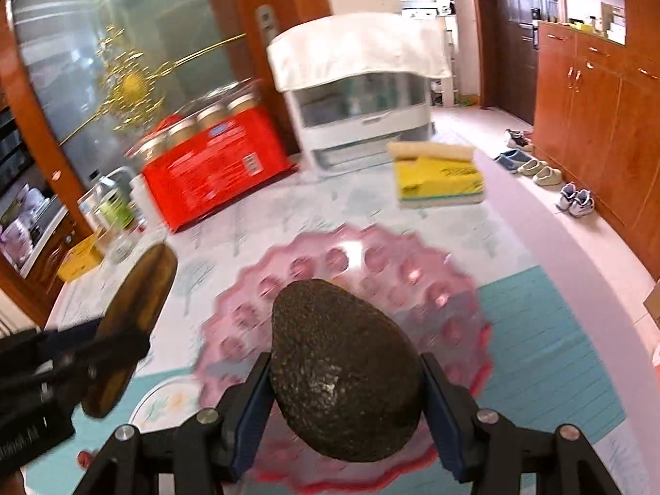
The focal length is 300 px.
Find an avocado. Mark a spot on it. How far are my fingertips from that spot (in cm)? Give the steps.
Where the fingertips would meet: at (348, 362), depth ≈ 12.9 cm
Avocado: at (346, 376), depth ≈ 8.5 cm
Ahead = object depth - fingertip depth = 8.5 - 12.9 = -4.4 cm
Right of the fingertips ≈ -0.1 cm
Down from the fingertips ≈ -0.8 cm
Total distance = sqrt(ahead^2 + right^2 + down^2) = sqrt((-4.4)^2 + (-0.1)^2 + (-0.8)^2) = 4.5 cm
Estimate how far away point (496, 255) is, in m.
0.35
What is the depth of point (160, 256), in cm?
15.1
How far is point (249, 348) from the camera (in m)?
0.30
